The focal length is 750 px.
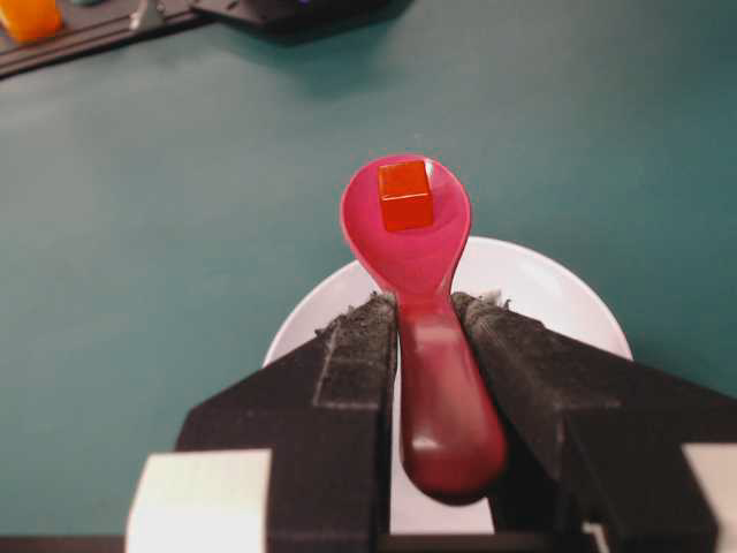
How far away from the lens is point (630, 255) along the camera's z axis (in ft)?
1.289

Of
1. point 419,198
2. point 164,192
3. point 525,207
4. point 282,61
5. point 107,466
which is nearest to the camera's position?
point 419,198

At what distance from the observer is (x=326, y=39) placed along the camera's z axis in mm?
563

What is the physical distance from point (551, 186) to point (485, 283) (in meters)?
0.117

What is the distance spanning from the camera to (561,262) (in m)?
0.399

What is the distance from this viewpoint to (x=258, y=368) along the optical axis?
39.5 cm

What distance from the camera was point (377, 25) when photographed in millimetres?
561

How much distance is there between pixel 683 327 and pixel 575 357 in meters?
0.283

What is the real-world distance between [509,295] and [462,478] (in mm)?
230

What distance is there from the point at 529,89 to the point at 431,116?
66 mm

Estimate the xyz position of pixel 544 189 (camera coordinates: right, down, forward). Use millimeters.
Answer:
(104, -57, 432)

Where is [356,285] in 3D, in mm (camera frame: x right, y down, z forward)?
(-4, -1, 344)

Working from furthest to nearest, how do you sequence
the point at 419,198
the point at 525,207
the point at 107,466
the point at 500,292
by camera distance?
1. the point at 525,207
2. the point at 107,466
3. the point at 500,292
4. the point at 419,198

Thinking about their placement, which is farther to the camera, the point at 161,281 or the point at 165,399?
the point at 161,281

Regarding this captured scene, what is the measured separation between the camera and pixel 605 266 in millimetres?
391

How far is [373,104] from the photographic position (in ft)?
1.661

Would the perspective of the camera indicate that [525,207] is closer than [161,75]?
Yes

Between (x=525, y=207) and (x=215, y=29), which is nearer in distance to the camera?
(x=525, y=207)

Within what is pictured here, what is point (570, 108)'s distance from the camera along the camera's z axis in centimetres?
46.7

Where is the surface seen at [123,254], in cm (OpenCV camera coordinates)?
(-15.0, -2.1, 46.6)

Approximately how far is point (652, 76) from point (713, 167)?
8.6 centimetres

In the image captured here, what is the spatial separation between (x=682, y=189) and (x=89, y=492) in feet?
1.149

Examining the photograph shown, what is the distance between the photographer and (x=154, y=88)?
567 millimetres
